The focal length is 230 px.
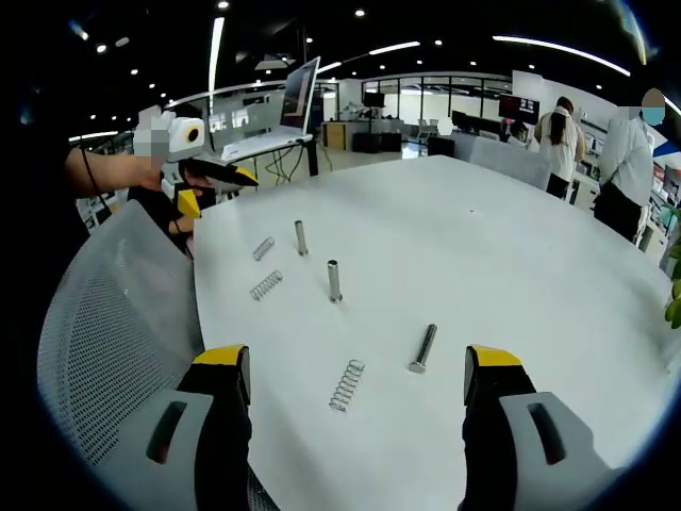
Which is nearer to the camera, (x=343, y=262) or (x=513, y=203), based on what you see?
(x=343, y=262)

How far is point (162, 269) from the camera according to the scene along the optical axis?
0.850ft

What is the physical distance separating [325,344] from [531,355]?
0.247 m

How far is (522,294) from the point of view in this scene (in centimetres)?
26.4

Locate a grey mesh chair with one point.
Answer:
(118, 318)

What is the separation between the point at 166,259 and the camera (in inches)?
11.18

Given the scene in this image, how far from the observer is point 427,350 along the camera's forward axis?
20.4cm

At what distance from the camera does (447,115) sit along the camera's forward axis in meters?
4.583

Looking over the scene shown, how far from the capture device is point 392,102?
5106mm

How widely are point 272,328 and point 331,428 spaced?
133 millimetres

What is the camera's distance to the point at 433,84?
4.388m

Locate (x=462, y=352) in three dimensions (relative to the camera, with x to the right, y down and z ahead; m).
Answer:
(0.121, 0.109, 0.205)

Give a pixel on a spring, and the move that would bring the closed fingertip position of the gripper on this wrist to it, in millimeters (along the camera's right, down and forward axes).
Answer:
(347, 383), offset (-7, 63, 62)

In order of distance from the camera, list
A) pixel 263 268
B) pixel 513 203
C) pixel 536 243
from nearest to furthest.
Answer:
pixel 263 268, pixel 536 243, pixel 513 203

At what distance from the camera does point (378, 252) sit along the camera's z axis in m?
0.362

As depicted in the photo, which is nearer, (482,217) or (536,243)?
(536,243)

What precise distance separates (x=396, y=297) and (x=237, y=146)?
661 millimetres

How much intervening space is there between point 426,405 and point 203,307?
0.299 metres

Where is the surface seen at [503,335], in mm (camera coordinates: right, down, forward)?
(186, 101, 213)
